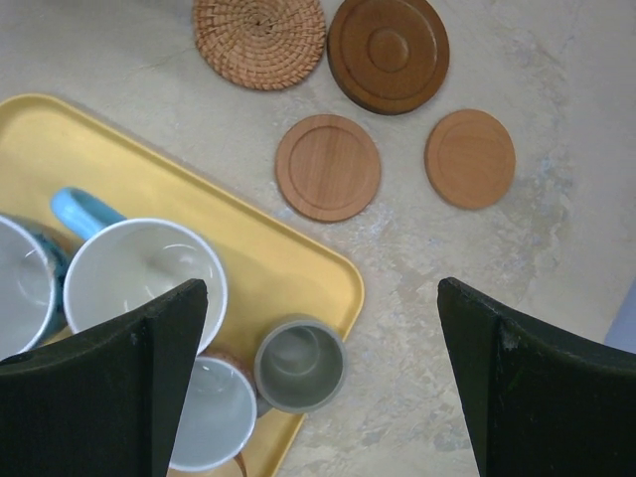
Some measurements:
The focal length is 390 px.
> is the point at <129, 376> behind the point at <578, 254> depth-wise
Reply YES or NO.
NO
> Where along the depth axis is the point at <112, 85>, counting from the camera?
0.298 meters
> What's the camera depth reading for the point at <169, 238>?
0.241 meters
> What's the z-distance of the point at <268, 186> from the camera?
0.323 meters
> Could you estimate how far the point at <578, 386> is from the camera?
0.068 meters
